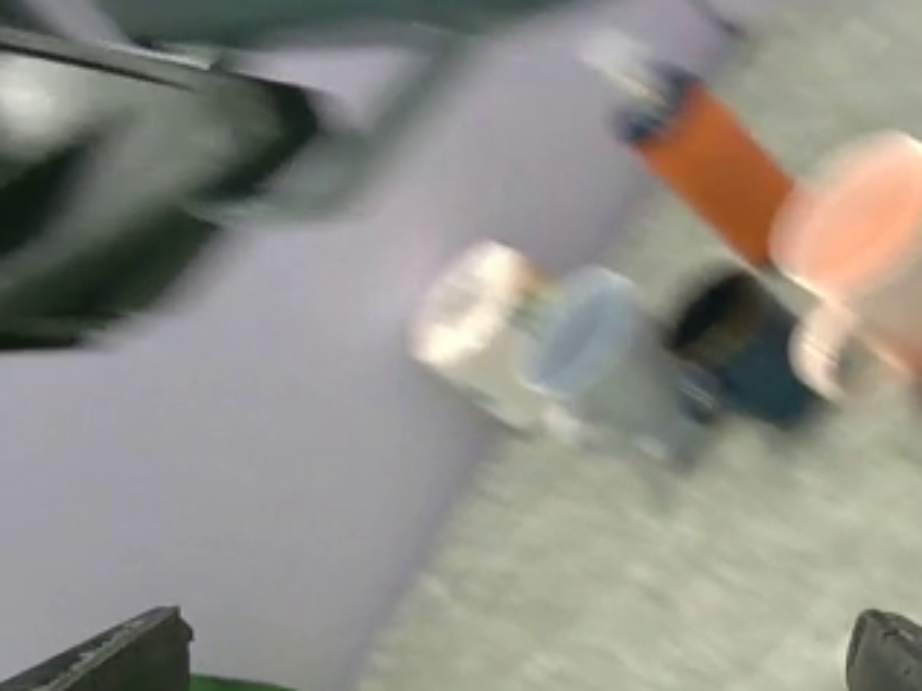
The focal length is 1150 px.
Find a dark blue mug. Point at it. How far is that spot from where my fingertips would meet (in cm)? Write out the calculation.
Where the fingertips would meet: at (518, 638), depth ≈ 14.9 cm
Dark blue mug: at (727, 333), depth ≈ 59.8 cm
Ahead = object depth - fingertip depth = 59.8 - 14.9 = 44.9 cm
Right of the fingertips ≈ 9.3 cm
Down from the fingertips ≈ -10.3 cm
Distance = √(ahead² + right² + down²) = √(44.9² + 9.3² + (-10.3)²) = 47.0 cm
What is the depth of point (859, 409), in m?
0.616
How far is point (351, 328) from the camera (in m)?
0.826
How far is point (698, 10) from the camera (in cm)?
92.7
